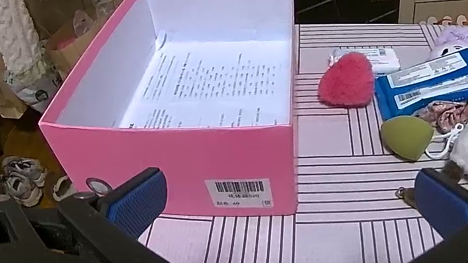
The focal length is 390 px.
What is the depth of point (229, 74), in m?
0.470
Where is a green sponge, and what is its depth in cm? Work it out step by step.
Position in the image: (407, 138)
Opposite edges: (394, 154), (415, 117)
Apparent size = sqrt((415 - 394)^2 + (154 - 117)^2) = 43 px
Physical size: about 3.9 cm
Depth = focal length * physical size / apparent size = 390 * 3.9 / 43 = 35.4 cm
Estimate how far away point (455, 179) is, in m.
0.313
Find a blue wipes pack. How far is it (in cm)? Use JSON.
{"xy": [436, 84], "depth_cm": 38.3}
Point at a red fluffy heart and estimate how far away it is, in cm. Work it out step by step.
Position in the image: (347, 86)
Opposite edges: (344, 108), (347, 53)
Apparent size = sqrt((347 - 344)^2 + (108 - 53)^2) = 55 px
Physical size: about 6.0 cm
Depth = focal length * physical size / apparent size = 390 * 6.0 / 55 = 42.5 cm
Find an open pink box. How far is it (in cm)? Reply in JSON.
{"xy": [178, 155], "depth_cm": 26.2}
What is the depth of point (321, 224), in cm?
30.2
